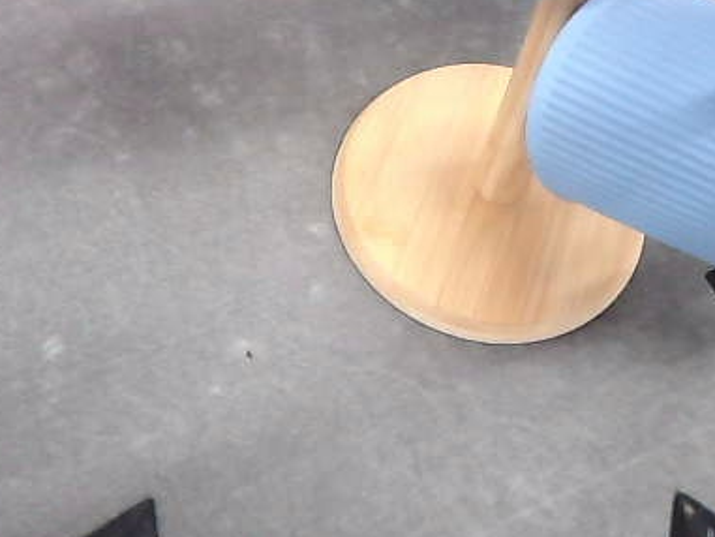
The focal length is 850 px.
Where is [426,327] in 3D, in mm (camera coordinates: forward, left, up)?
(385, -31, -27)

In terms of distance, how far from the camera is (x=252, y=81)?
0.443 m

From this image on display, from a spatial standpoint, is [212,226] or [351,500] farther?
[212,226]

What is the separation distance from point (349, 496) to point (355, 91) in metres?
0.209

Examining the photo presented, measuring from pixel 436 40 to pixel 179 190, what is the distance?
0.163 m

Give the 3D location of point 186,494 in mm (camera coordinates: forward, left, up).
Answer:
(342, 68, -91)

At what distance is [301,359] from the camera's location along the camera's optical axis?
37.3 cm

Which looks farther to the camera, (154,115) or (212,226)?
(154,115)

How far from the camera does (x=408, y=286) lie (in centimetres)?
38.1

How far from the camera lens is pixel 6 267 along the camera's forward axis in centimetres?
38.4

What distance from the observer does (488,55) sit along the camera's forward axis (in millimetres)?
464

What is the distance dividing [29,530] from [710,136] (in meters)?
0.280

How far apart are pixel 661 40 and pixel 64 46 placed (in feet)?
1.000

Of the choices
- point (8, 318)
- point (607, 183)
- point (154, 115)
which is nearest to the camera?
point (607, 183)

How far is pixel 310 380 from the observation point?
36.9 centimetres

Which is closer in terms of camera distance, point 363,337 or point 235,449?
point 235,449

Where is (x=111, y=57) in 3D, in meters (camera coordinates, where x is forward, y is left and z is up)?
(0.443, 0.122, 0.104)

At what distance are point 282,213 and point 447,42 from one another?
0.459 ft

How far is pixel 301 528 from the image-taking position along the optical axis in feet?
1.111

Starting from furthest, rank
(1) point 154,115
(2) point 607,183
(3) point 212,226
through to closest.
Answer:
(1) point 154,115, (3) point 212,226, (2) point 607,183

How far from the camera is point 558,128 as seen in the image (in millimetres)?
272

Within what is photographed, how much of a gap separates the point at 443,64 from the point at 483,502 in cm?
23.3

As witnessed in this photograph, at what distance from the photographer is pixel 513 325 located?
37.7cm
